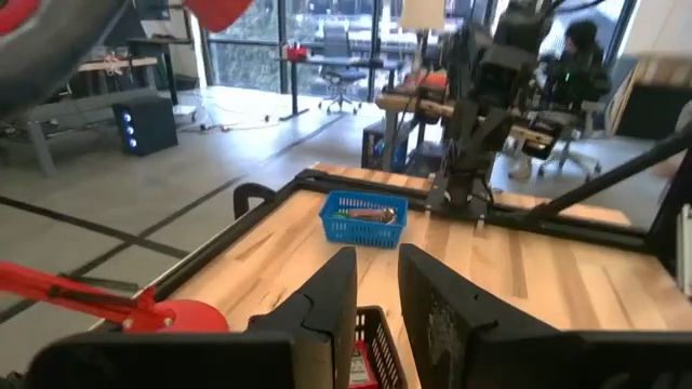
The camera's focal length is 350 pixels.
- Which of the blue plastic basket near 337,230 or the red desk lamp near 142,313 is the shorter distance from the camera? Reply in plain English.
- It's the red desk lamp.
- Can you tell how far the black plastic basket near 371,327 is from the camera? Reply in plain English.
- Somewhere near 418mm.
